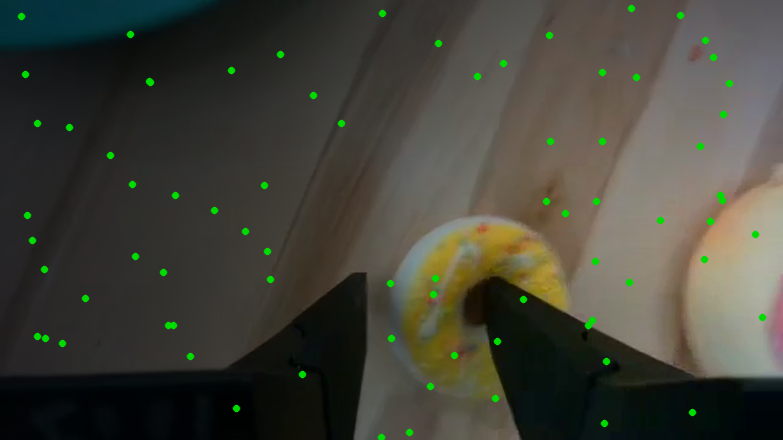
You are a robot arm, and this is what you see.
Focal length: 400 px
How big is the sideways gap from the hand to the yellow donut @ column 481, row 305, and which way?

right 1.3cm

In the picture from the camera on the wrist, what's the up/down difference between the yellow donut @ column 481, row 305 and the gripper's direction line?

down 0.1cm

